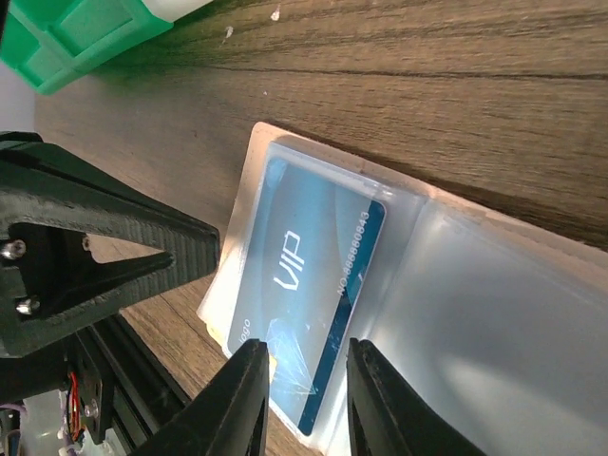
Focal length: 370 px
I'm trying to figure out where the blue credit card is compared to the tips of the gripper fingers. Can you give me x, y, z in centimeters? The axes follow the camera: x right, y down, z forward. (0.3, -3.3, 2.6)
